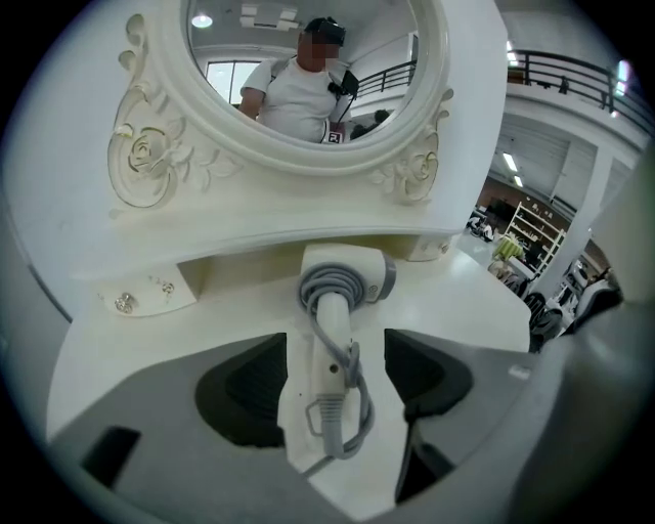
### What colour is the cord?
Grey

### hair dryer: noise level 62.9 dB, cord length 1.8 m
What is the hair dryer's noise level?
62.9 dB

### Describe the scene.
A hair dryer with its cord wrapped around it lies on a white vanity table, between the gripper's dark-padded jaws. Above it is a mirror in an ornate carved frame, reflecting a person in a white shirt. On the right, a large room with shelves and an upper railing is visible.

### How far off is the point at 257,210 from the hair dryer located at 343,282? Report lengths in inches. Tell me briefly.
Somewhere around 6.3 in.

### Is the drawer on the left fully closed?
No, the drawer on the left is partly open.

